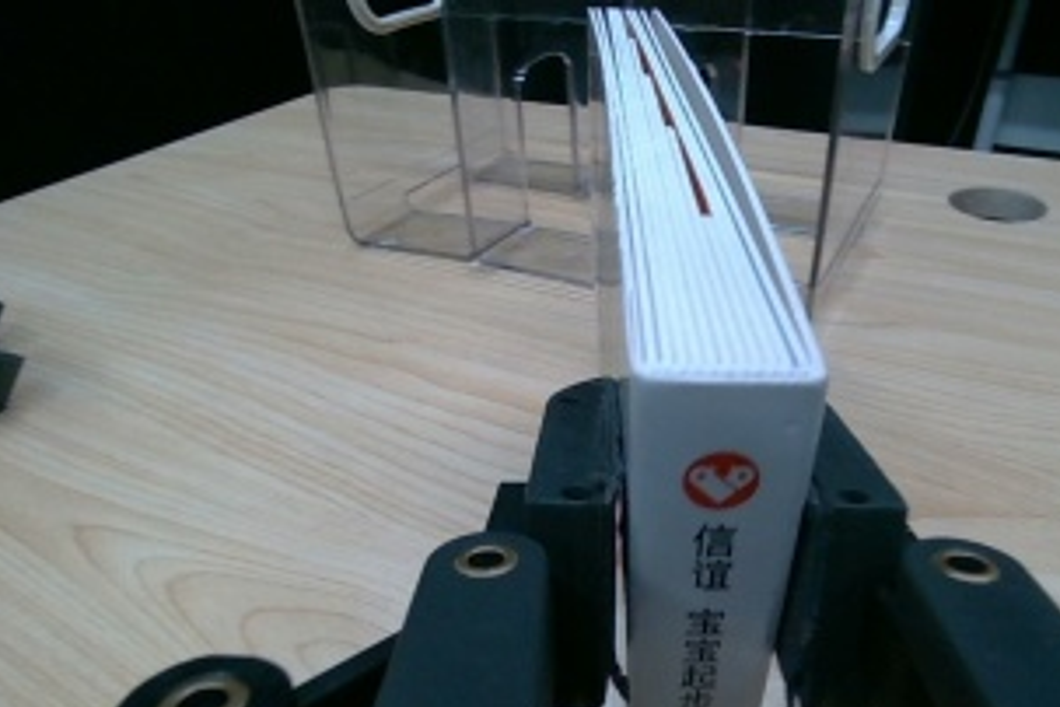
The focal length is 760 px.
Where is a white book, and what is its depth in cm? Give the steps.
Pixel: (725, 365)
Edge pixels: (629, 425), (821, 417)
Span in the image = √((821 - 629)² + (425 - 417)²) = 192 px
Actual span ≈ 1.8 cm
Distance = focal length · actual span / span in the image = 760 · 1.8 / 192 = 7.1 cm
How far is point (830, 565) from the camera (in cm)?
7.6
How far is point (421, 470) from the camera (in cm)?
25.0
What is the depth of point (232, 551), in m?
0.225
